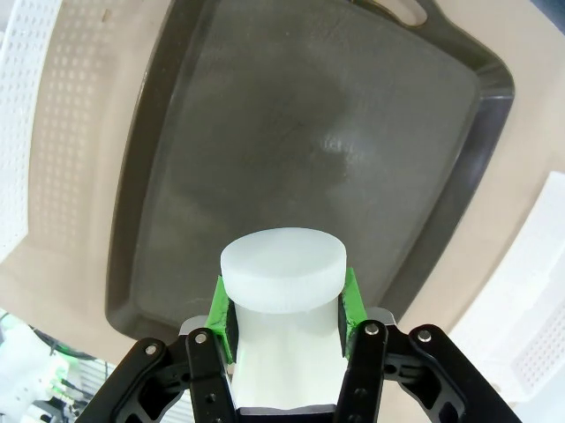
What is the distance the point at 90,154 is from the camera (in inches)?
10.01

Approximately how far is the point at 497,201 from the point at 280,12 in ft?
0.913

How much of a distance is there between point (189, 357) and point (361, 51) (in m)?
0.243

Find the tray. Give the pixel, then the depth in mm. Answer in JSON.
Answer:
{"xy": [353, 114], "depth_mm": 249}

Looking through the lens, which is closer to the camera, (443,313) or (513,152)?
(513,152)

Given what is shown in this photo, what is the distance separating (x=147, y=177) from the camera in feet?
0.860

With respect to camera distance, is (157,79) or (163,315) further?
(163,315)

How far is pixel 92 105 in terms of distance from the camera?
23.6 cm

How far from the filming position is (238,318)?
12.6cm

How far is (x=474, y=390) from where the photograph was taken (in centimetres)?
7.0

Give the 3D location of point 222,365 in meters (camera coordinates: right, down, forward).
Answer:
(-0.019, 0.046, 0.092)

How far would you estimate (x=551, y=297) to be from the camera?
13.71 inches

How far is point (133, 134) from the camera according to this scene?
0.240 m

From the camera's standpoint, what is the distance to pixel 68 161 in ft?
0.838

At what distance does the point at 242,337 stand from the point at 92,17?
28.3cm

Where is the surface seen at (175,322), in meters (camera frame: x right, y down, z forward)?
(-0.121, 0.115, 0.333)

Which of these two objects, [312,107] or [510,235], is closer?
[312,107]

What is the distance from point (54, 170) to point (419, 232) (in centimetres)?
36.7
